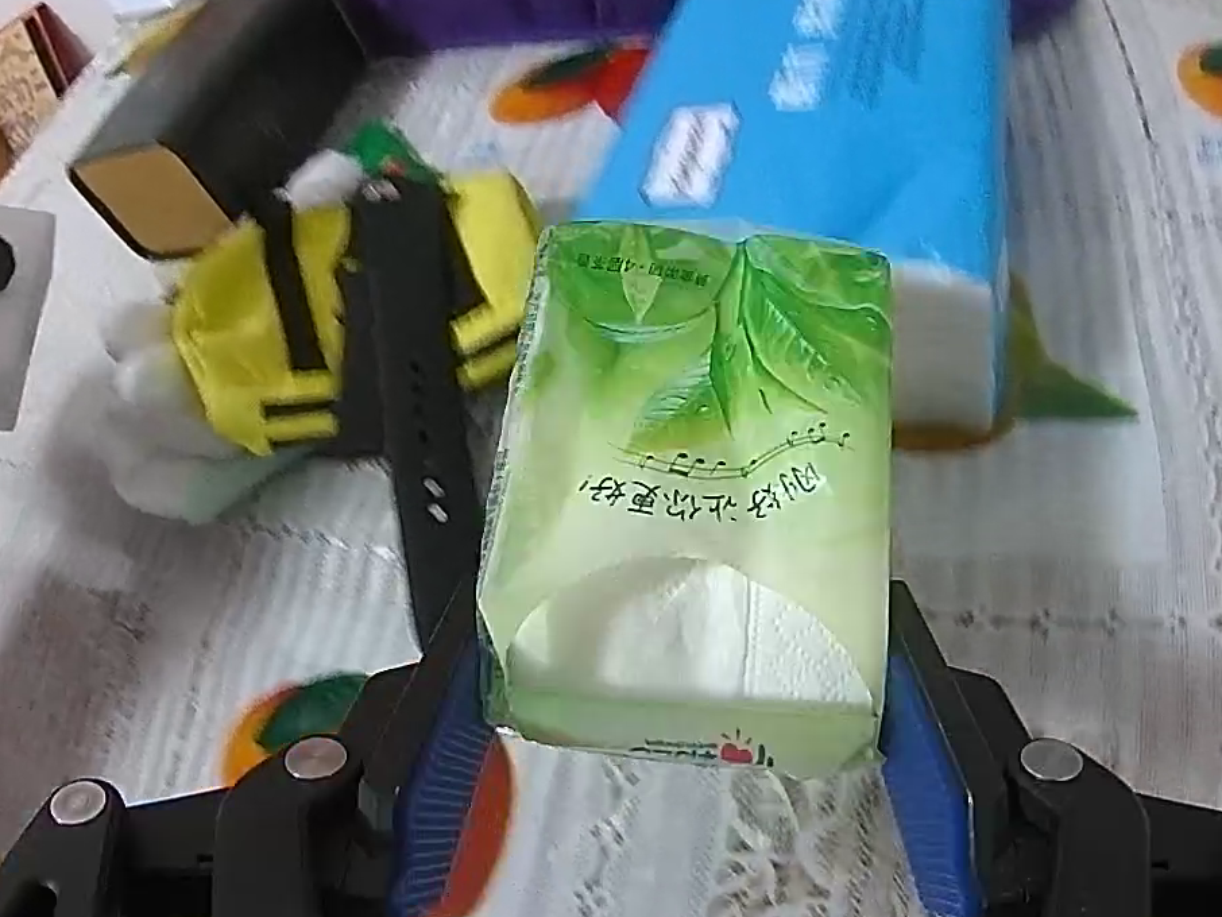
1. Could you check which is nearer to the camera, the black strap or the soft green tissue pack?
the soft green tissue pack
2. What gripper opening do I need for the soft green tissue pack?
~2.1 in
